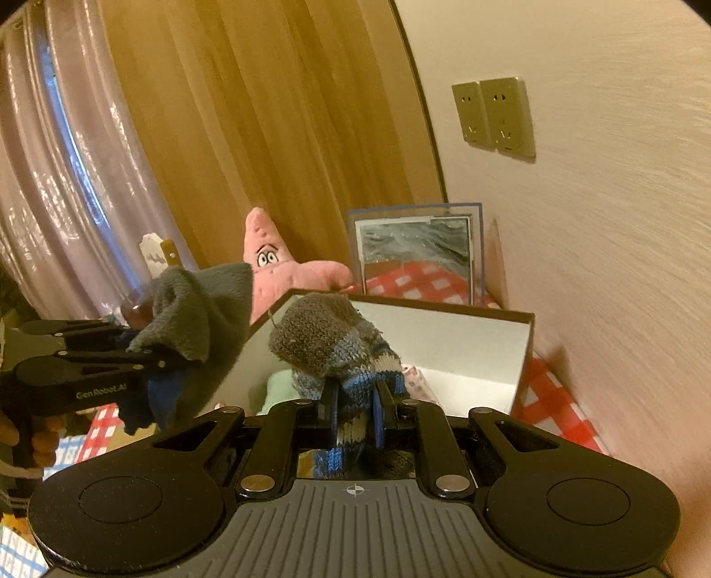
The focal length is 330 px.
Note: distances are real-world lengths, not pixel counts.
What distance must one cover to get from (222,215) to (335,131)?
25.4 cm

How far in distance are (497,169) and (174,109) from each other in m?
0.531

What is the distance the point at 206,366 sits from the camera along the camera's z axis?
222 millimetres

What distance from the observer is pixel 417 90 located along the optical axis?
0.487 metres

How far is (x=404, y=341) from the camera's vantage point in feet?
1.393

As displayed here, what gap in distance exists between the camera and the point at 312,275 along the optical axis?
53.5 centimetres

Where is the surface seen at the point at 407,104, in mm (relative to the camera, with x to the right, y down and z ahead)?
(91, -354, 499)

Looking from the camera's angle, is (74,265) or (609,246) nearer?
(609,246)

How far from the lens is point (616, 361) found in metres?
0.234

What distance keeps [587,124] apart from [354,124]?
41.4 cm

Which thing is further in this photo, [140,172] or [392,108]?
[140,172]

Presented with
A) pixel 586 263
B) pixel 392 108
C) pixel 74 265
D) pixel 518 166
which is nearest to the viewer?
pixel 586 263

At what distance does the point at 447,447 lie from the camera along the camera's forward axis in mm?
75

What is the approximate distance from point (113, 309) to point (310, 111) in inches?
66.21

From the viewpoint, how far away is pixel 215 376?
22.9 cm

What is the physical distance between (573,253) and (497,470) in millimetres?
285

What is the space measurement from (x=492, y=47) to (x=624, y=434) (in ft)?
1.357

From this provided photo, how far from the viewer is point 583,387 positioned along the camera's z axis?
0.301m

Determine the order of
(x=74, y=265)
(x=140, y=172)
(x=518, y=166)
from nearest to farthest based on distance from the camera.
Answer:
(x=518, y=166)
(x=140, y=172)
(x=74, y=265)

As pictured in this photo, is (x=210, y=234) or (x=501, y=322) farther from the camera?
(x=210, y=234)

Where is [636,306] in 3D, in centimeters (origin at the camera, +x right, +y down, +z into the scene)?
(22.3, -0.1, 19.4)

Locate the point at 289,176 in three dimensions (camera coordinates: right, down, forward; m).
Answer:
(-0.115, -0.229, 0.547)

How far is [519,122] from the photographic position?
268 millimetres
